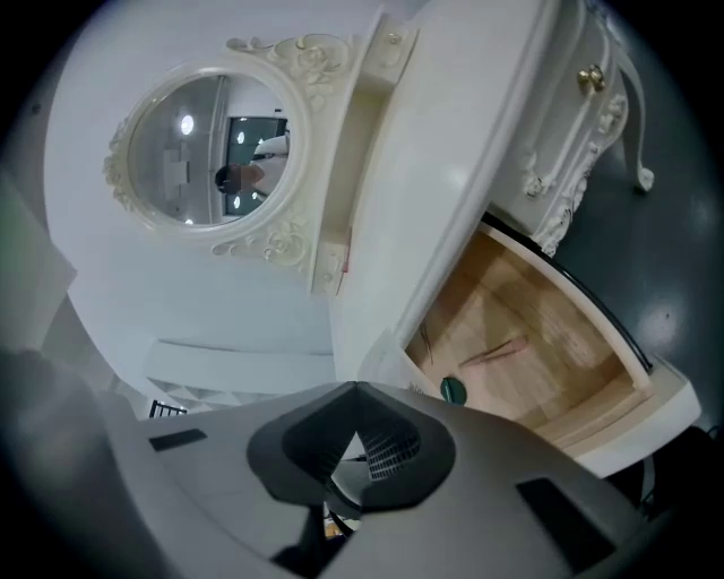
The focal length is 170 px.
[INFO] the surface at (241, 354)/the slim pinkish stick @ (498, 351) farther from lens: The surface at (241, 354).
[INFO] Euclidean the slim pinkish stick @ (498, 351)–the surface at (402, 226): 20.4 cm.
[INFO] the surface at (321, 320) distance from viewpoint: 84.2 cm.
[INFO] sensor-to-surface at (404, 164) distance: 18.5 cm.
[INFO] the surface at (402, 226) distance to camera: 18.6 cm.
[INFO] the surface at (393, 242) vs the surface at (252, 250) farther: The surface at (252, 250).
